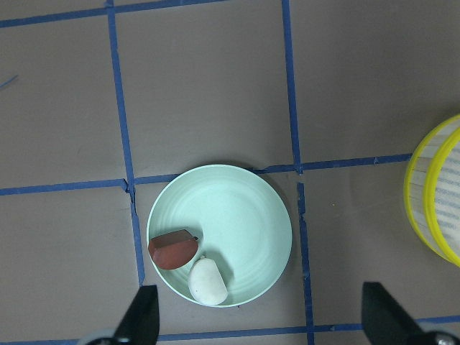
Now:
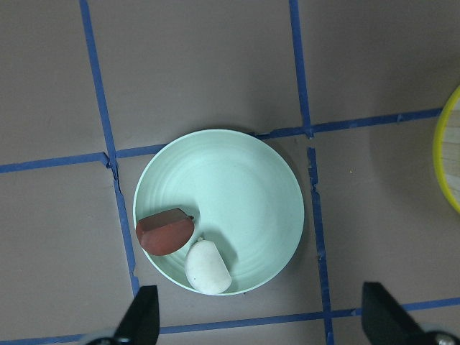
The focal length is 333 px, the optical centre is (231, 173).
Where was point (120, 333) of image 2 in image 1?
on the gripper
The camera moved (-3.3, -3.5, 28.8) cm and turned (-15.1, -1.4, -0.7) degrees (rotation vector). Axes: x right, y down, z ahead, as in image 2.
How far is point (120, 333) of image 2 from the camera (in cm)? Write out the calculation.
Match in image 1: it moves with the camera, so can't triangulate
Depth by eye ≈ 11.3 cm
